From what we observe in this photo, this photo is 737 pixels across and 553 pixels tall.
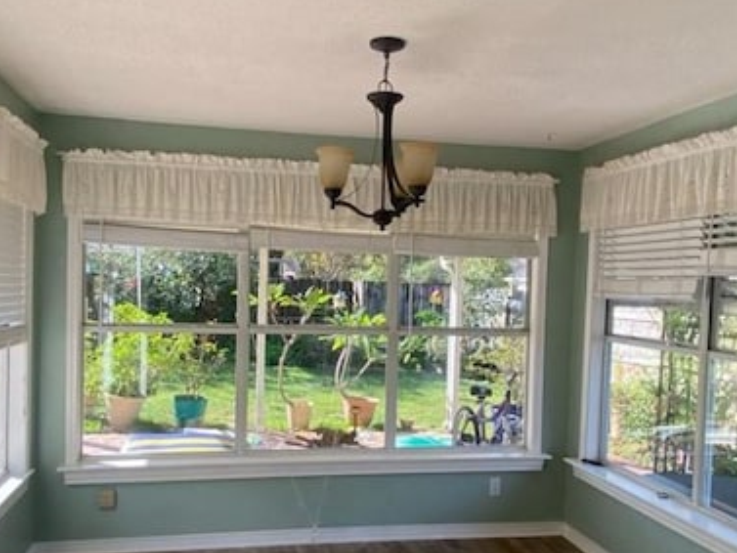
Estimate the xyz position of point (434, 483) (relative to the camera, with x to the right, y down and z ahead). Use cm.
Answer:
(41, 128, 428)

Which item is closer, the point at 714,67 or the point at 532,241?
the point at 714,67

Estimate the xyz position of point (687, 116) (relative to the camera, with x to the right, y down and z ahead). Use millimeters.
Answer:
(1527, -762, 3479)

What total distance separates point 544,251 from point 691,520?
5.88ft

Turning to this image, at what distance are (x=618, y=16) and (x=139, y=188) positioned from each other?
2.54 meters

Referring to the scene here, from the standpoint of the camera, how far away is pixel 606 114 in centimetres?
358

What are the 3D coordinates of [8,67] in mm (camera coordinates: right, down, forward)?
(-1528, -882, 3026)

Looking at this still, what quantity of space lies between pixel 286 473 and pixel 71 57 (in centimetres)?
246

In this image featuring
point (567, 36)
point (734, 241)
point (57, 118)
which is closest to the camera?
point (567, 36)

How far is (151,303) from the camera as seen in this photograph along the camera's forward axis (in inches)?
156

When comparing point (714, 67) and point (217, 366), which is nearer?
point (714, 67)

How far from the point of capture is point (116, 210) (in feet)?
12.4

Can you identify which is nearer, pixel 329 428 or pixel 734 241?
pixel 734 241

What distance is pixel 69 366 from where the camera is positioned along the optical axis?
3806mm

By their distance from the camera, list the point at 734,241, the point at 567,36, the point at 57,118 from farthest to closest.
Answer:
the point at 57,118 → the point at 734,241 → the point at 567,36

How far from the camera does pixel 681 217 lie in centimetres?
341

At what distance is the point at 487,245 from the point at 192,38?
2.32 m

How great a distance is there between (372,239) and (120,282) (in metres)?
1.46

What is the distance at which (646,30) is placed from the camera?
8.07ft

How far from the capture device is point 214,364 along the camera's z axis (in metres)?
4.06

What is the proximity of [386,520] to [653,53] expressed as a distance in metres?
2.91

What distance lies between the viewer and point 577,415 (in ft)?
14.2

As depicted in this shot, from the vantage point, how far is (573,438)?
4377 mm
